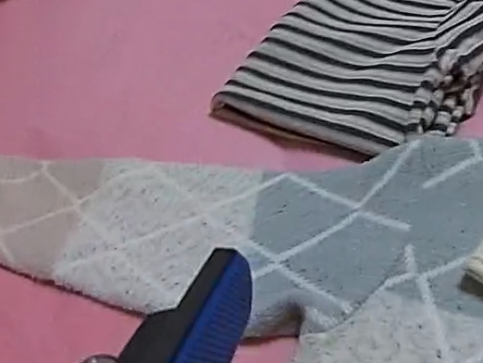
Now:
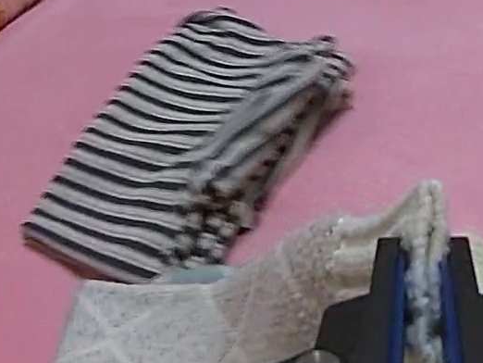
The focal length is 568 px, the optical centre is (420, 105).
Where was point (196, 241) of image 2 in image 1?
[436, 116]
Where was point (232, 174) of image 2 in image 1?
[469, 63]
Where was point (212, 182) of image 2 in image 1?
[458, 66]
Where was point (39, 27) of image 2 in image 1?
out of view
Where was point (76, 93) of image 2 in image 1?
out of view
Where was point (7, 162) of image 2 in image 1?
[171, 40]
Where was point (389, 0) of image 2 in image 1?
out of view
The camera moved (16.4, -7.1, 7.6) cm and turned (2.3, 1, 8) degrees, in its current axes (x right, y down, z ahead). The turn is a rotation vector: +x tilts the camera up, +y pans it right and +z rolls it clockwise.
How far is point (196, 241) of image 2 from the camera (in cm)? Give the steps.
Match in image 1: (436, 116)
Lens distortion: too large to triangulate
Depth by eye: about 37.5 cm
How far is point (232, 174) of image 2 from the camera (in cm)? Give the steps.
Match in image 1: (469, 63)
Lens distortion: too large to triangulate
Depth by eye: about 39.8 cm
